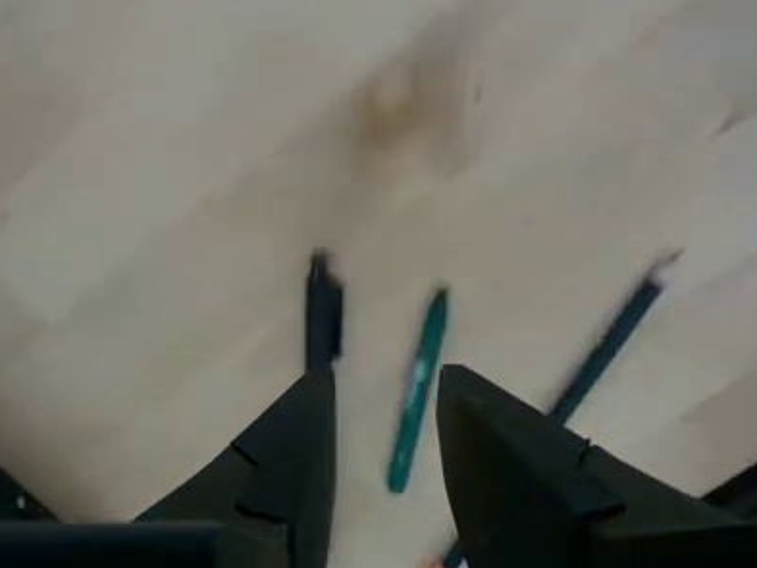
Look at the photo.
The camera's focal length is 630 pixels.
**Question:** Distance from the end of the fingers to the green pen at x=417, y=395, please.
1. 27.0 cm 2. 7.3 cm 3. 14.1 cm
**Answer:** 3

**Question:** So is the short black pen at x=320, y=314 left of the fingers, or right of them?
1. right 2. left
**Answer:** 2

**Question:** Would the hand remain short of the short black pen at x=320, y=314 following a 28 cm forward move along its axis?
1. Yes 2. No
**Answer:** 2

